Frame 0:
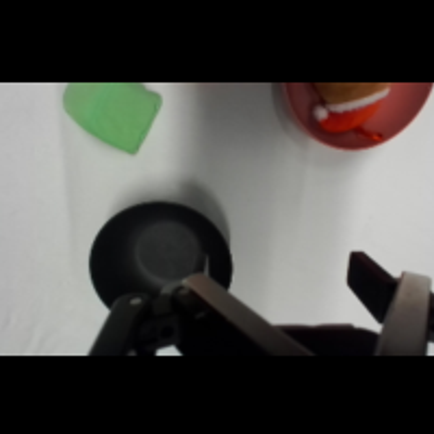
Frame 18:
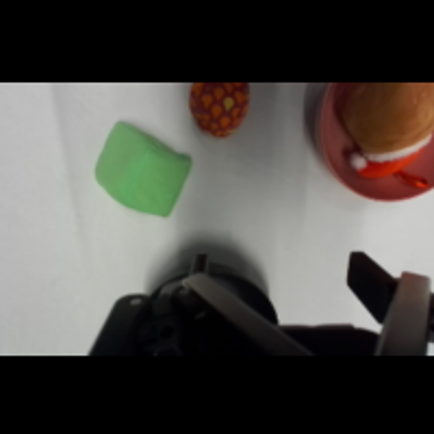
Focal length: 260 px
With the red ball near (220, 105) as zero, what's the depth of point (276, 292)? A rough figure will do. It's 0.11 m deeper.
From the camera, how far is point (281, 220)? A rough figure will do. It's 0.35 m away.
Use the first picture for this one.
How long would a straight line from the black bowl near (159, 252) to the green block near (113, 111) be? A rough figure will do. About 0.19 m, straight-line.
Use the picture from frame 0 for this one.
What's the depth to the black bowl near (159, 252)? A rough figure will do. Around 0.38 m.
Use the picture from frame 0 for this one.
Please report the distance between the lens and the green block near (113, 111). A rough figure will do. 0.31 m, roughly.
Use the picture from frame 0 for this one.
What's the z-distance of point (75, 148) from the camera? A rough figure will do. Somewhere near 0.35 m.
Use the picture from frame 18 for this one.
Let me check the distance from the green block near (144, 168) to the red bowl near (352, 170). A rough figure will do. Just about 0.25 m.
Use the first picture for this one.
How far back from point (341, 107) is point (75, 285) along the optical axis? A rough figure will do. That's about 0.09 m.
